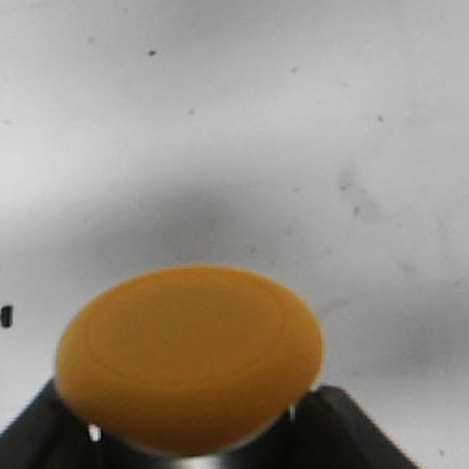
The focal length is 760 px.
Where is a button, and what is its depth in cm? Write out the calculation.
Pixel: (188, 357)
Opposite edges: (56, 360), (320, 360)
Size in the image = 320 - 56 = 264 px
Physical size ~ 3.8 cm
Distance = focal length * physical size / size in the image = 760 * 3.8 / 264 = 10.9 cm
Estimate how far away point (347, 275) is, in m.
0.191
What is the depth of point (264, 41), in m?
0.176
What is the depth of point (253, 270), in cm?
19.1
